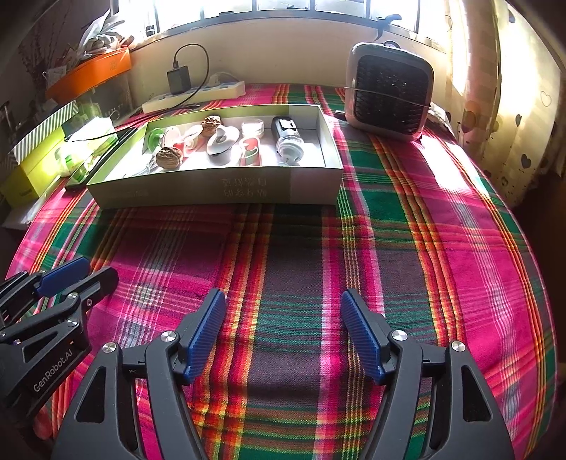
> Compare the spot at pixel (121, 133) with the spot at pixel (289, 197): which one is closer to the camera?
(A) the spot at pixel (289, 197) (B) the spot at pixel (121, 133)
A
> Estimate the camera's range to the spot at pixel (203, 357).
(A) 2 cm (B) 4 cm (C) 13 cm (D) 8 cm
D
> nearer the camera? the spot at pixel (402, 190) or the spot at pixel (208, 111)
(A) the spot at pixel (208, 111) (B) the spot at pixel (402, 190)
B
